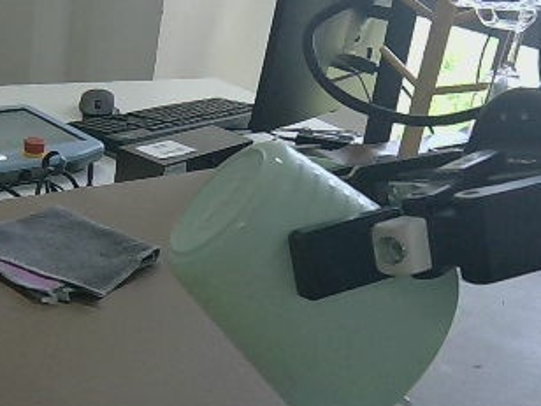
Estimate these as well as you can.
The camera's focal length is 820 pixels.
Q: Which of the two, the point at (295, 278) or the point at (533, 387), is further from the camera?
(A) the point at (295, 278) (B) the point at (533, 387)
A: B
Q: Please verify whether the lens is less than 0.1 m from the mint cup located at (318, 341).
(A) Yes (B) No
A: B
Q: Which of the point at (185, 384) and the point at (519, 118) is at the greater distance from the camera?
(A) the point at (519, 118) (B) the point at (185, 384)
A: B
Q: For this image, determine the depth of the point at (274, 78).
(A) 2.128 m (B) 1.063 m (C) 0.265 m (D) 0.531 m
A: B
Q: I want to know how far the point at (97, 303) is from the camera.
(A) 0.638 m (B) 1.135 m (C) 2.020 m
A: A
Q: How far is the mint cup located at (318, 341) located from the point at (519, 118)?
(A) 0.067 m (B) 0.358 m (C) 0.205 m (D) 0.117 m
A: D
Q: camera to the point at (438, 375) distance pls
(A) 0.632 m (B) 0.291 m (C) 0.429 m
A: A
